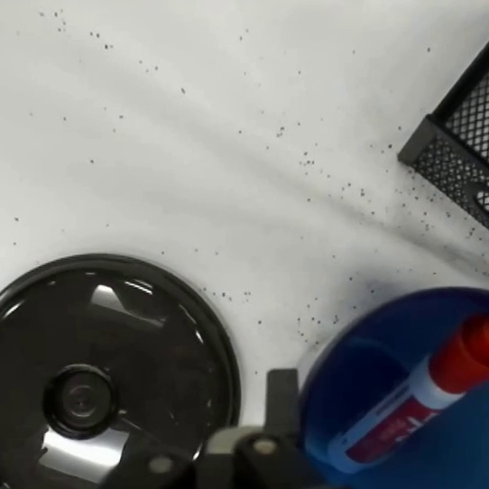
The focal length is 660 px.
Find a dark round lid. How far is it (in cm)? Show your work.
Position in the image: (99, 366)
Edges: (30, 273), (125, 444)
Apparent span = √((125 - 30)² + (444 - 273)²) = 196 px
Actual span ≈ 8.3 cm
Distance = focal length · actual span / apparent span = 660 · 8.3 / 196 = 27.9 cm
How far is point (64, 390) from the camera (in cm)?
28.2
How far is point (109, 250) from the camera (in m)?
0.288
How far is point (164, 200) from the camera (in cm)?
28.7
